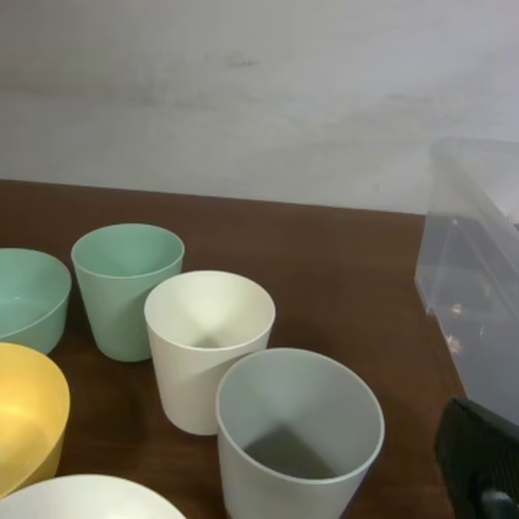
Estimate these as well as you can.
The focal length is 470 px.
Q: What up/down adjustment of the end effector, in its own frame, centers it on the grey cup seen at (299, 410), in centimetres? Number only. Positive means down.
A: 12
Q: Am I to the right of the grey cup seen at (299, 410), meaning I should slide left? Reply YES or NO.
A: NO
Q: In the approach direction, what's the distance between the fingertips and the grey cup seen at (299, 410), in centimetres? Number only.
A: 13
